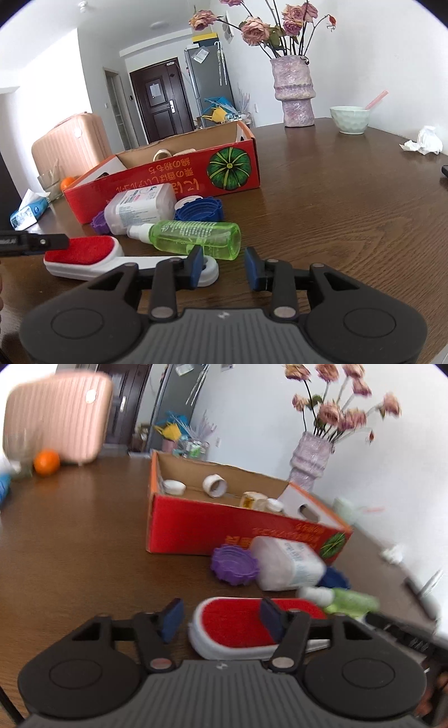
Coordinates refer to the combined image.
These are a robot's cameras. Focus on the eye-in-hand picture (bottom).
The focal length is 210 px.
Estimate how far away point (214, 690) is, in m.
0.047
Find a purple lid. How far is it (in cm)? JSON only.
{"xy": [233, 565], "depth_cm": 21.9}
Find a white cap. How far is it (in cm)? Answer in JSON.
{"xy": [174, 487], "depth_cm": 36.8}
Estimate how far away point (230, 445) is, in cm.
161.8
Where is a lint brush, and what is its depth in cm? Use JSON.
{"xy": [238, 626], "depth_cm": 13.9}
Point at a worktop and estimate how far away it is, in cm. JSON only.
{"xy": [70, 546], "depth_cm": 19.0}
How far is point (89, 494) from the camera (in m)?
0.291
